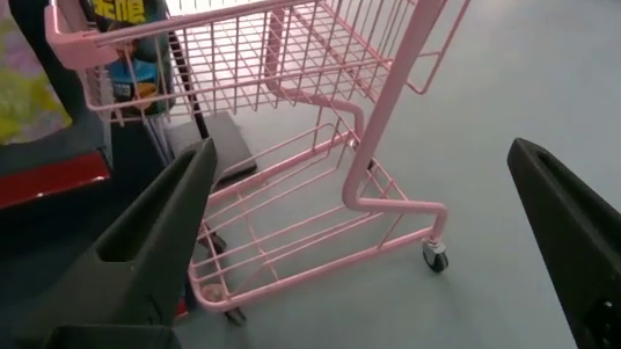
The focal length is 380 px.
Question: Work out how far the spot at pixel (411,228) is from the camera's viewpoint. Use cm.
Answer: 109cm

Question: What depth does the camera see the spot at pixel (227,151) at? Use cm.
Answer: 129cm

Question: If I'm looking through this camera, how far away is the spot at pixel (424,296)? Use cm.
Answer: 96cm

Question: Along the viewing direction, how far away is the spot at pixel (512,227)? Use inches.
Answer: 43in

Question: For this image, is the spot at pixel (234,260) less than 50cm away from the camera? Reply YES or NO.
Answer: NO

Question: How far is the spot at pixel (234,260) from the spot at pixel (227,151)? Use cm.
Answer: 42cm

